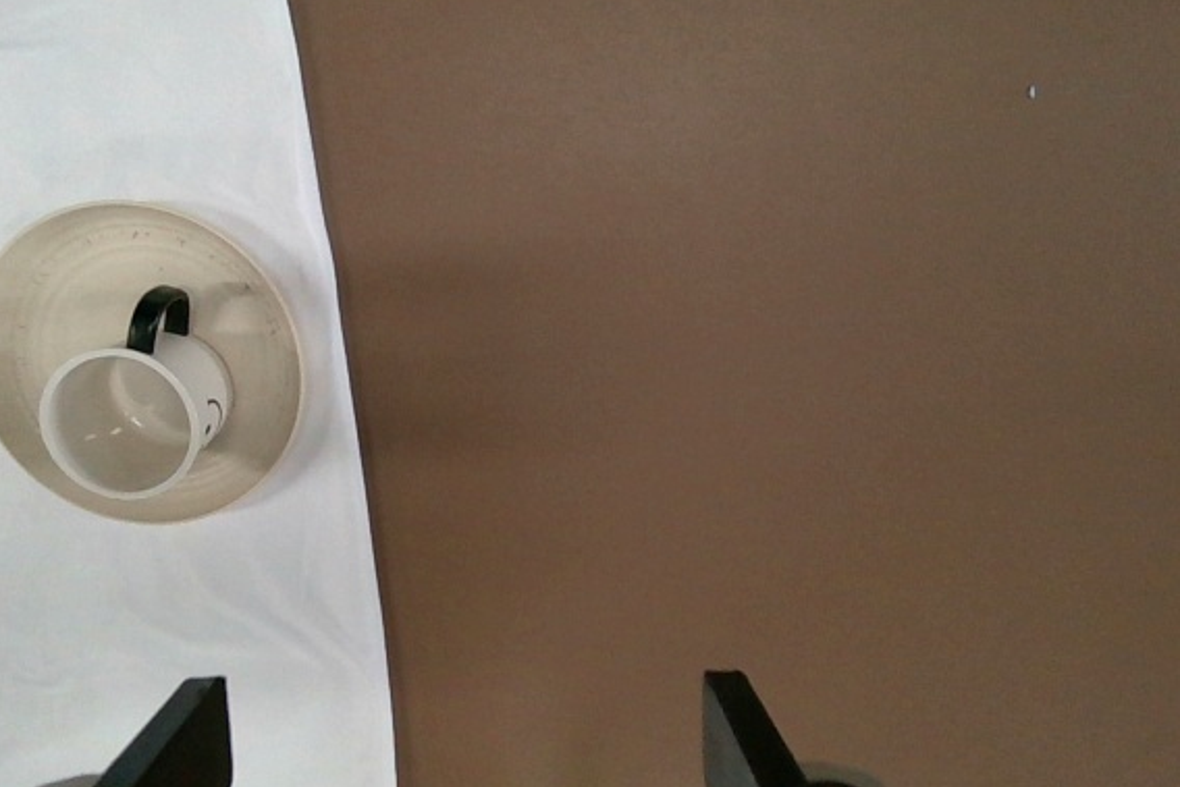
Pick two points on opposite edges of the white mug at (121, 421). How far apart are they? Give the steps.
Real size ≈ 11.6 cm
Edge pixels: (64, 470), (209, 348)
Size in pixels = √((209 - 64)² + (470 - 348)²) = 189 px
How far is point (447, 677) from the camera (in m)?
0.644
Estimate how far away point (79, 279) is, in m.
0.548
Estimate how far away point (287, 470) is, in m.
0.592
